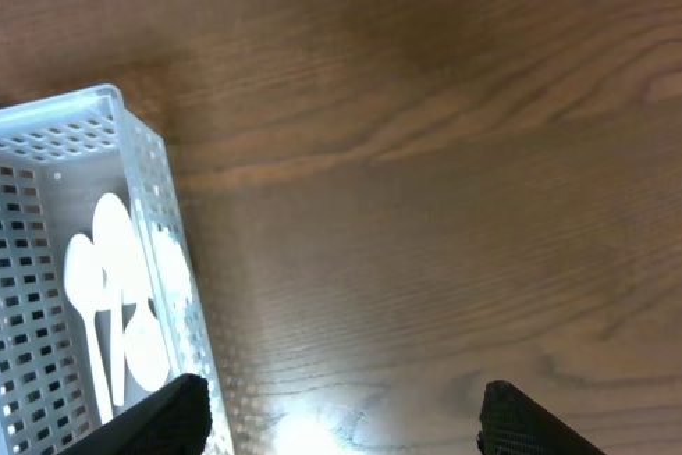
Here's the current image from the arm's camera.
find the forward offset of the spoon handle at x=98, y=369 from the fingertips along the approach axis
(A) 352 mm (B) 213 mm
(B) 213 mm
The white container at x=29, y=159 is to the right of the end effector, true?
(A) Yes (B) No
(B) No
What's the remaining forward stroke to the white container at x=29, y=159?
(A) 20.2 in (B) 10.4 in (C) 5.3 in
(B) 10.4 in
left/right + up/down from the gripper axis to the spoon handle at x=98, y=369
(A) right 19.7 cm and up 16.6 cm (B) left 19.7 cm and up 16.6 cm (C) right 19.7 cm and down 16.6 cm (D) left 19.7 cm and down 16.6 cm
(D) left 19.7 cm and down 16.6 cm
